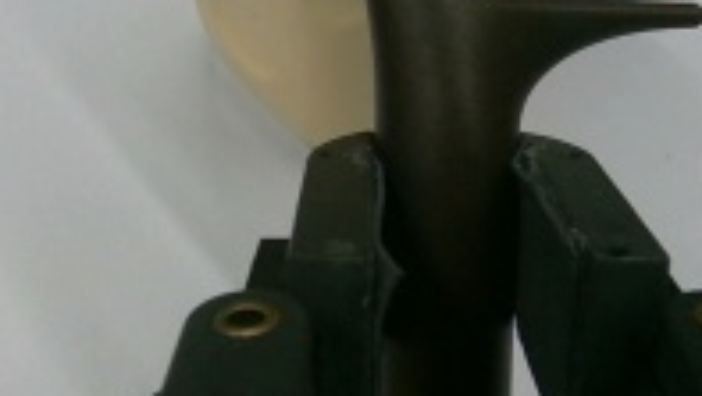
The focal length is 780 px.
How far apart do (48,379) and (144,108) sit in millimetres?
92

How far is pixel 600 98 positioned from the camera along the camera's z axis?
0.887ft

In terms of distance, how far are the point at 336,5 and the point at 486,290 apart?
0.358 ft

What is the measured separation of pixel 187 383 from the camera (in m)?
0.063

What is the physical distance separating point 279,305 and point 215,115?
0.657 feet

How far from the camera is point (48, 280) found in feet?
0.780

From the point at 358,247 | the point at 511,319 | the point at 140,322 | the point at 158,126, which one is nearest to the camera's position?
the point at 358,247

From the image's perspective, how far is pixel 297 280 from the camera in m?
0.074

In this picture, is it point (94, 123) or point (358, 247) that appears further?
point (94, 123)

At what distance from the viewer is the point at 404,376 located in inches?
3.70

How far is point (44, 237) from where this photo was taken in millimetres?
244

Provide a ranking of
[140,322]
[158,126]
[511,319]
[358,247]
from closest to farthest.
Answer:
[358,247] < [511,319] < [140,322] < [158,126]

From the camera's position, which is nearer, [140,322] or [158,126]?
[140,322]

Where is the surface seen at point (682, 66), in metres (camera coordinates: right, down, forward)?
(0.122, -0.049, 0.277)

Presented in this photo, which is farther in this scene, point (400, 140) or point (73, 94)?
point (73, 94)

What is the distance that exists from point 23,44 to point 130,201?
77 millimetres

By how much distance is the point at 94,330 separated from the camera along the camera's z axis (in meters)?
0.231

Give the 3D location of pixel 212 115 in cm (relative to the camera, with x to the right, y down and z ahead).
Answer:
(-4.7, -2.8, 26.5)

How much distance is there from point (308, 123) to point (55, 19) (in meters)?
0.111

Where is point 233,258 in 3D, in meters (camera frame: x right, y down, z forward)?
(-0.036, 0.018, 0.241)

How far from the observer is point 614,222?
0.251 ft

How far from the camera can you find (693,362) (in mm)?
63

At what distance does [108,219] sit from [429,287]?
17.6cm
